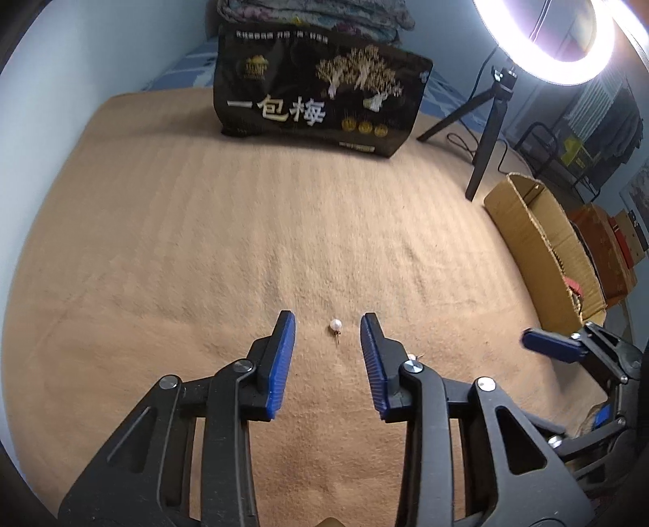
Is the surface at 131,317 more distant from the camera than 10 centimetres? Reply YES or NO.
YES
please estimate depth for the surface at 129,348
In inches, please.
around 5.2 inches
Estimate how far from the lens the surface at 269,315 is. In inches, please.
around 6.9 inches
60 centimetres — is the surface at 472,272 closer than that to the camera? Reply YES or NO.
YES
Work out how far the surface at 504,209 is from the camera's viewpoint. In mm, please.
around 275 millimetres
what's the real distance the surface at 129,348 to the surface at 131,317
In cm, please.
around 2.4 centimetres
